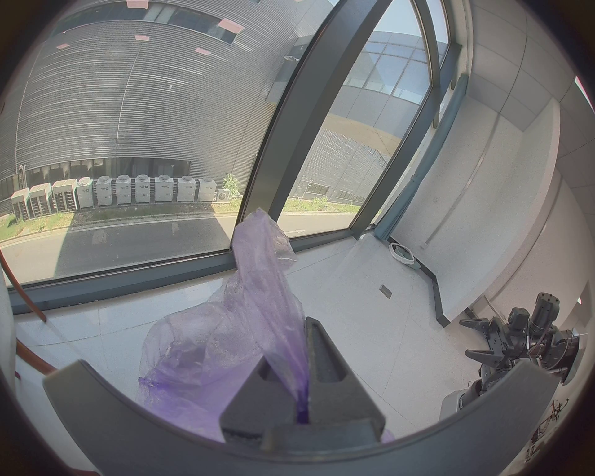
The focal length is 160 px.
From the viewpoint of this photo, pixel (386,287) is 127.1 centimeters away.
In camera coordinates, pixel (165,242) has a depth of 52.9 centimeters.
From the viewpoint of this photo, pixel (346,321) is 79.5 centimeters away.
